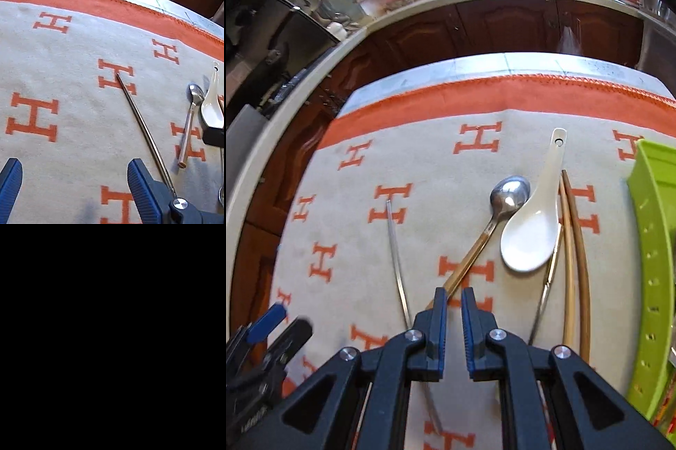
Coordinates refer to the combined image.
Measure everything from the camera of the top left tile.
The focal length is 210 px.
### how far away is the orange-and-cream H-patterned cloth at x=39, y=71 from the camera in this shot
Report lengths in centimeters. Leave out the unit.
20.6

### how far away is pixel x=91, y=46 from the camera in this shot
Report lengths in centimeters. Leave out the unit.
25.4

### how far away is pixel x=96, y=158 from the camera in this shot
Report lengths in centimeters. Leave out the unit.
18.1

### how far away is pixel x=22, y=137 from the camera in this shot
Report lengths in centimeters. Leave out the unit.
16.5

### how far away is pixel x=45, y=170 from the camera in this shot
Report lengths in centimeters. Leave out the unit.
15.9

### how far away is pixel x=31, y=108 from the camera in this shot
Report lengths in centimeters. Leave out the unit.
18.2

